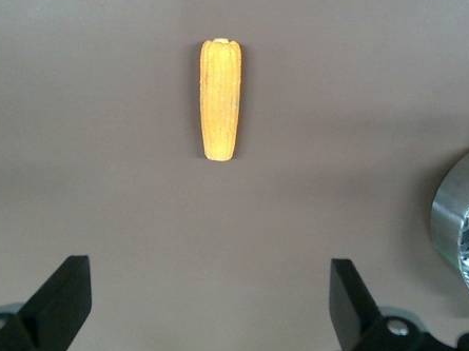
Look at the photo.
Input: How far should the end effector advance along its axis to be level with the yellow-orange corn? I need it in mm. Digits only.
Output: 347
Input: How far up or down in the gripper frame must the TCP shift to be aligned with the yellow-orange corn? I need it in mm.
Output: 43 up
